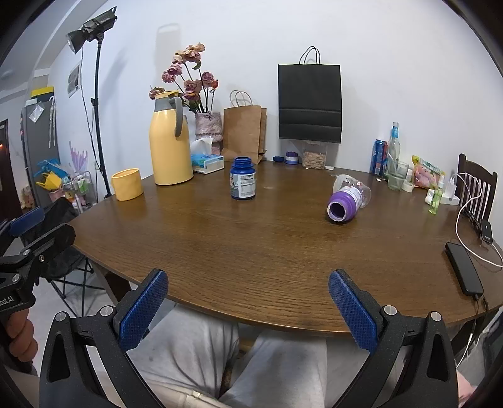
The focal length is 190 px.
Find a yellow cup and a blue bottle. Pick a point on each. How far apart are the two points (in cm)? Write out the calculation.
Yellow cup: at (126, 182), depth ≈ 48.1 cm
Blue bottle: at (243, 182), depth ≈ 45.9 cm
Difference across the image ≈ 34.8 cm
Depth difference = 48.1 - 45.9 = 2.2 cm
Distance = √(difference across the image² + depth difference²) = √(34.8² + 2.2²) = 34.9 cm
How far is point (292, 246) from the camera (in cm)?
31.5
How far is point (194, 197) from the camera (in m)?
0.505
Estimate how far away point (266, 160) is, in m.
0.923
